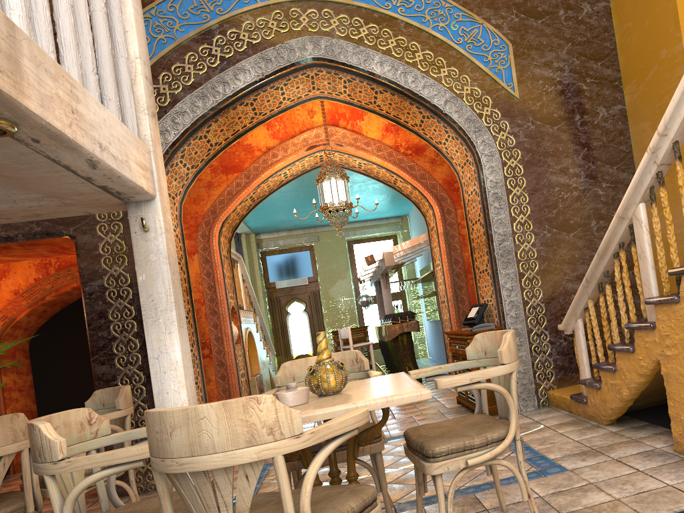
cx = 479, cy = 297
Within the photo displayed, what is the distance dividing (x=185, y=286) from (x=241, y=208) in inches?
127

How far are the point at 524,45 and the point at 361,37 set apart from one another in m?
1.99

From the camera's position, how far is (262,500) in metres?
2.44

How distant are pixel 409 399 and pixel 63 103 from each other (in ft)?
7.26

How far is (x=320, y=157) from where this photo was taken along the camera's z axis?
10.0 meters

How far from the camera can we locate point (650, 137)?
6.91 meters

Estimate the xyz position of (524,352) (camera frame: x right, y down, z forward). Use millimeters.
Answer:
(552, 654, 6762)

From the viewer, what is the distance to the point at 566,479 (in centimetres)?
408

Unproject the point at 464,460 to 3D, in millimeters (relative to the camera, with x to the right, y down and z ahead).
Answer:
(-61, 841, 2930)

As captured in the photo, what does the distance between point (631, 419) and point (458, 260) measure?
5.18 metres

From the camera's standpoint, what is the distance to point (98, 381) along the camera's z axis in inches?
228

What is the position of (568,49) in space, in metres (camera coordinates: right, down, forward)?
(1.08, -3.13, 7.19)

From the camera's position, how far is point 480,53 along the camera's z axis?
689 centimetres

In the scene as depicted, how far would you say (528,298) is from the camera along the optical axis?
691 centimetres

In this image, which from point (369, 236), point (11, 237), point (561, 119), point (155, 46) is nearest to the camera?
point (11, 237)

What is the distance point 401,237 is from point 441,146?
10139 millimetres

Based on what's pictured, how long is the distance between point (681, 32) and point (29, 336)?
10295mm

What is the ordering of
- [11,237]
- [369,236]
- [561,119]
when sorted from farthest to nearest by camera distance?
[369,236] > [561,119] > [11,237]

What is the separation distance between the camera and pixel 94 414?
2.78 m

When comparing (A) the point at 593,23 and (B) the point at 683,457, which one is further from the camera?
(A) the point at 593,23

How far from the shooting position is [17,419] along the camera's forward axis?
10.5 ft

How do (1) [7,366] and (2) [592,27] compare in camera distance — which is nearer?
(2) [592,27]

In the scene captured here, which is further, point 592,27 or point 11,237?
point 592,27
